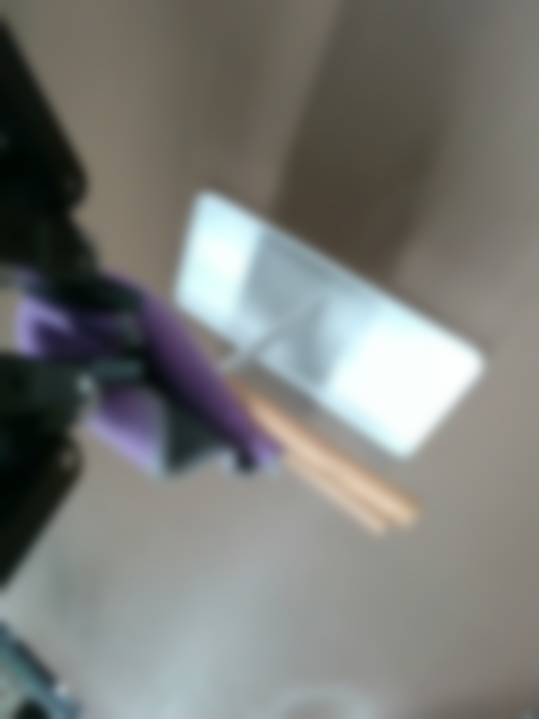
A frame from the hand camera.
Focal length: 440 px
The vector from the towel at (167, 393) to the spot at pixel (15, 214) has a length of eleven centimetres.
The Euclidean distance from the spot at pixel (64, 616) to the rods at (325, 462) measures one hundred nineteen centimetres.
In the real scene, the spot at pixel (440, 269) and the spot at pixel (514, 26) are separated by twelve centimetres, point to point.
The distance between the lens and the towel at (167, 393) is nineteen centimetres.
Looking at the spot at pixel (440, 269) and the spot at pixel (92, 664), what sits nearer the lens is the spot at pixel (440, 269).
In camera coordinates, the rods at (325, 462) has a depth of twenty-two centimetres.
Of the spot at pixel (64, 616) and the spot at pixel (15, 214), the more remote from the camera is the spot at pixel (64, 616).
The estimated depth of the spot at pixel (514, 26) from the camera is twenty-one centimetres.
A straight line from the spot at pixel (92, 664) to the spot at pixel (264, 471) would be one hundred eleven centimetres long.
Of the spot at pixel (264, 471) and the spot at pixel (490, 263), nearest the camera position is the spot at pixel (490, 263).
